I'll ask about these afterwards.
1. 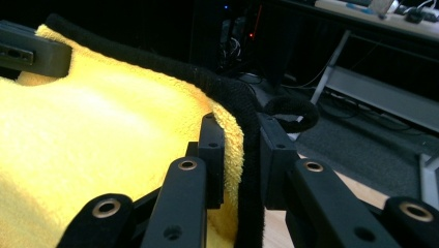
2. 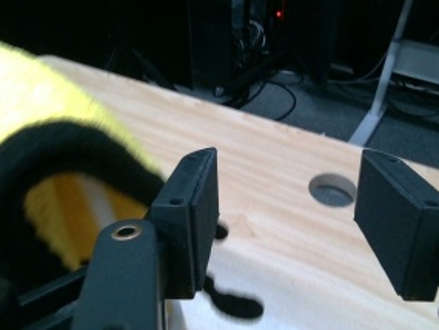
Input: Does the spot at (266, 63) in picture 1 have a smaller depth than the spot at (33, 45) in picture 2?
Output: no
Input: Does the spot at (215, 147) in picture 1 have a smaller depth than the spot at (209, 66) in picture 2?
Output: yes
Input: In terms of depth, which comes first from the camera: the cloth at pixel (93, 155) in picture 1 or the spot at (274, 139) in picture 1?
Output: spot at (274, 139) in picture 1
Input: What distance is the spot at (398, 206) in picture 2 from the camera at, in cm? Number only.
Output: 7.7
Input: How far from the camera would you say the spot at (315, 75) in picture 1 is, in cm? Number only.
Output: 176.7
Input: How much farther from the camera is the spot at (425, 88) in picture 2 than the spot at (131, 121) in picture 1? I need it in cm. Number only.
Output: 153.4
